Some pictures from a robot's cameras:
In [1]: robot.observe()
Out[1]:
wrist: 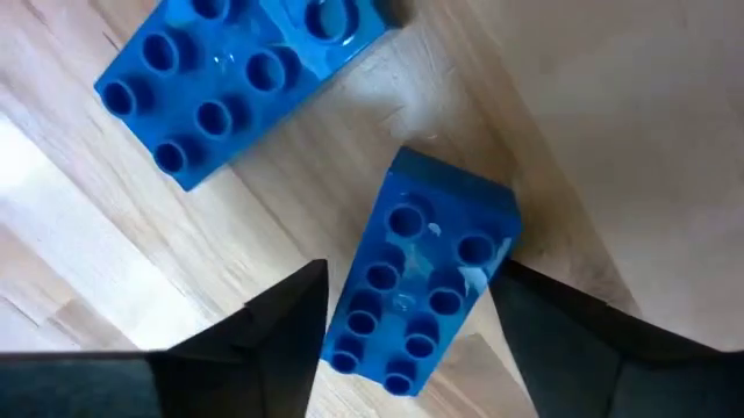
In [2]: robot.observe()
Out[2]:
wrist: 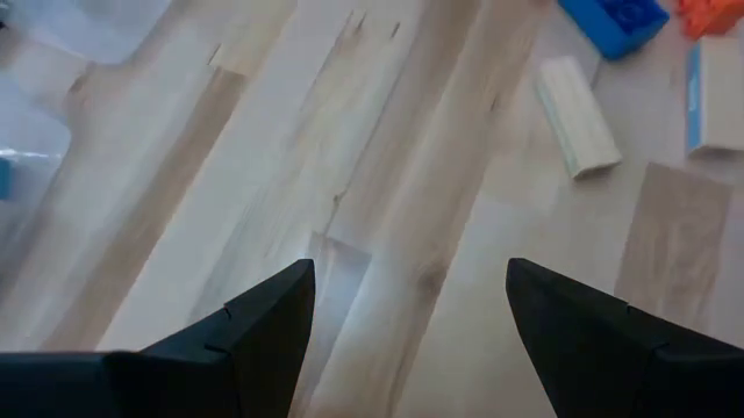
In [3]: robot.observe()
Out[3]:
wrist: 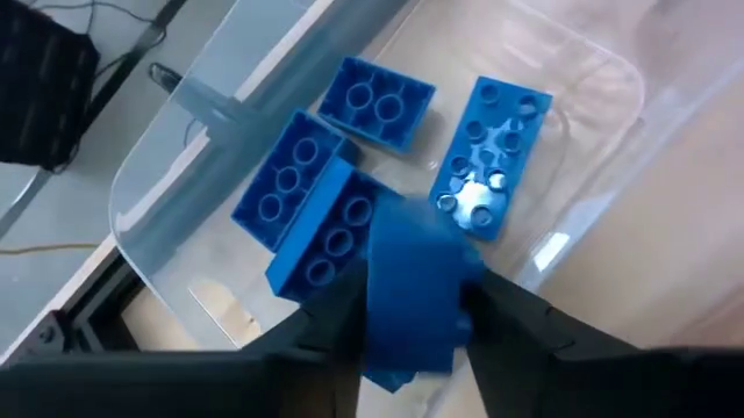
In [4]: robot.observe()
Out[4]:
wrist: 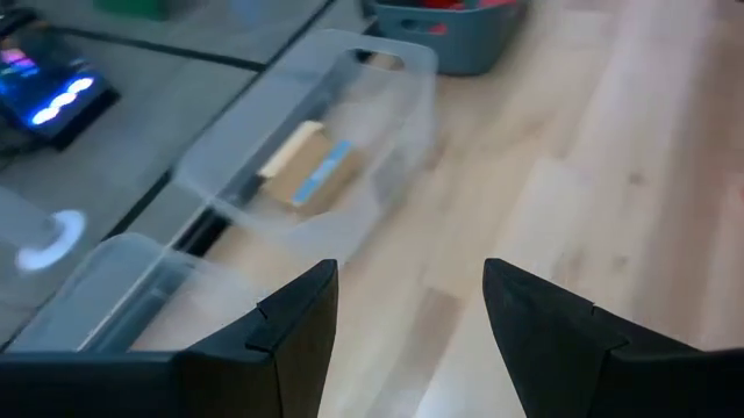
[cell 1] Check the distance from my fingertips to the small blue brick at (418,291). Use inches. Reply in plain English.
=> Measured from the fingertips, the small blue brick at (418,291) is 0.8 inches away.
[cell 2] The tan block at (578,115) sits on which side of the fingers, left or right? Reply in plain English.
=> For alignment with the tan block at (578,115), the direction of travel is right.
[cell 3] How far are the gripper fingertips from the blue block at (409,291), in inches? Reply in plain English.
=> Measured at the fingertips, my distance to the blue block at (409,291) is 1.1 inches.
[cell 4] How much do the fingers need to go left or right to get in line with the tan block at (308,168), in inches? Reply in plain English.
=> I need to move sideways to line up with the tan block at (308,168), and the move is 2.9 inches to the left.
